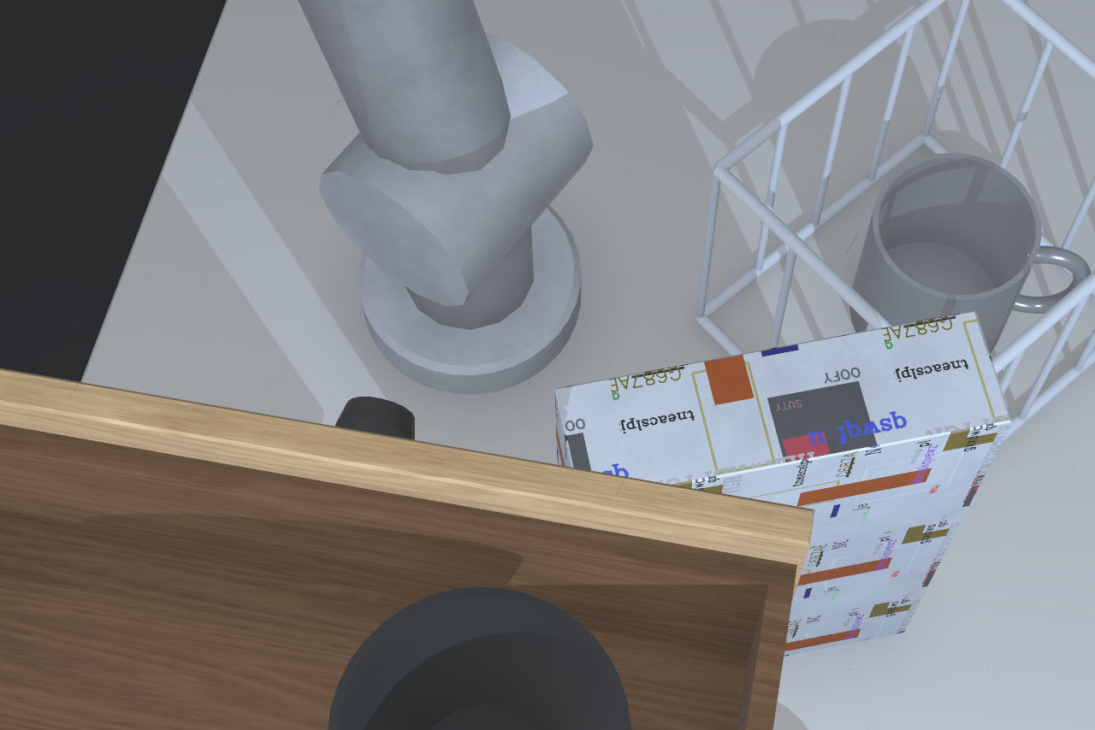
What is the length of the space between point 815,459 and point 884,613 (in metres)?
0.26

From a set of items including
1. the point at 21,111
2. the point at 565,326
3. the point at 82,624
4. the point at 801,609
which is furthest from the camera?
the point at 21,111

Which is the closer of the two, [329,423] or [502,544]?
[502,544]

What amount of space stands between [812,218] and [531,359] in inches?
7.68

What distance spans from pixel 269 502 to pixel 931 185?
22.98 inches

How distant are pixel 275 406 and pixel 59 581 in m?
0.43

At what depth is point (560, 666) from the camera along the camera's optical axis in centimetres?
62.0

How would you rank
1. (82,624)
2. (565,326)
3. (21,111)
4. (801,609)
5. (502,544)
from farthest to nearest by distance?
(21,111)
(565,326)
(801,609)
(82,624)
(502,544)

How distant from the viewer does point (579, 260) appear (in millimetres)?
1123

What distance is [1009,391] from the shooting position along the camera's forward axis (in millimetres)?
1117

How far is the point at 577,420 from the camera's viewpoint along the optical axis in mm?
791

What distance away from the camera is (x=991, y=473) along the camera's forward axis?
109.6 centimetres

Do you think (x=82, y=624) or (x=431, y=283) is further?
(x=431, y=283)

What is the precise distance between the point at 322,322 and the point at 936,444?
18.12 inches

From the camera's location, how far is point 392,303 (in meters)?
1.11

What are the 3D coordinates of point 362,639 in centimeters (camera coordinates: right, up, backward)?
(-6.5, -9.7, -67.9)

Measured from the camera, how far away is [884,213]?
1.09 m

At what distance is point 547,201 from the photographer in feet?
3.31

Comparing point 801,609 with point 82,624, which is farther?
point 801,609

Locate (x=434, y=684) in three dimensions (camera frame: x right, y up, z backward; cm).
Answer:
(-3.8, -10.6, -64.0)

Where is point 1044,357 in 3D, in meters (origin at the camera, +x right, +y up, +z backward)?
(0.291, 0.004, -1.126)

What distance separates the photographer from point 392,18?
2.846 ft

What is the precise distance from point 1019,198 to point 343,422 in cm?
54.0
